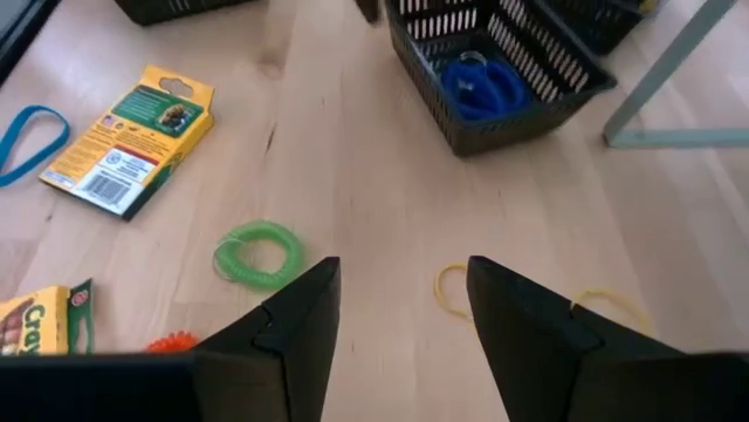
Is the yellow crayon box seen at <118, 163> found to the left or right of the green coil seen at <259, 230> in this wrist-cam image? left
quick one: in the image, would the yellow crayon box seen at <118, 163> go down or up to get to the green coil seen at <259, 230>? down
